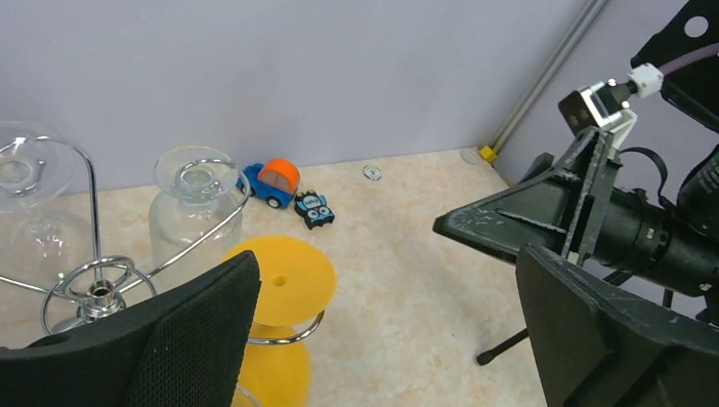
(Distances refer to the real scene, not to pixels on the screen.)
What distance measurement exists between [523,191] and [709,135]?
0.667 meters

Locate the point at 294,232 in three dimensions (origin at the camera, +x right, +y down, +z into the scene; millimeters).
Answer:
(-107, 48, 749)

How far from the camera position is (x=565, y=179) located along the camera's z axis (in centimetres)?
29.3

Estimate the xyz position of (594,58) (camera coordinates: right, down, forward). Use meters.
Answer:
(0.485, -0.298, 0.871)

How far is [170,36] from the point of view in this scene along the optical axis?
0.559 meters

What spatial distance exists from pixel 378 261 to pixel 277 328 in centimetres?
50.9

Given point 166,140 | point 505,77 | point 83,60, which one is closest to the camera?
point 83,60

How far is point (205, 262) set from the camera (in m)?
0.341

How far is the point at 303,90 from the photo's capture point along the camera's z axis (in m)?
0.719

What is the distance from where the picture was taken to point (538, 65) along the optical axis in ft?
3.133

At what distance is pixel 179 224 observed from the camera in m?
0.317

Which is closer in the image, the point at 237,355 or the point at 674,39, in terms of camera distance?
the point at 237,355

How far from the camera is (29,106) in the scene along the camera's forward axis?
0.550m

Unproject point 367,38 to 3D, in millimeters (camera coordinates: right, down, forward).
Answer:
(13, -259, 694)

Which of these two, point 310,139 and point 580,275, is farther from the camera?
point 310,139

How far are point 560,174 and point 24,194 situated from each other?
0.344 meters

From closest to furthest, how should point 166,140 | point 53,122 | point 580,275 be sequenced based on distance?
point 580,275 < point 53,122 < point 166,140

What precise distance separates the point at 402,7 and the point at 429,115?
0.916ft

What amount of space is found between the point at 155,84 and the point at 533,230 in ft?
1.717

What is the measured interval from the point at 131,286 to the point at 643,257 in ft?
1.102

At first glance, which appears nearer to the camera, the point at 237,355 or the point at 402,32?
the point at 237,355

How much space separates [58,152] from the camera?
0.303 m

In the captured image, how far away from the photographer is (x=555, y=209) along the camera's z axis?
11.67 inches
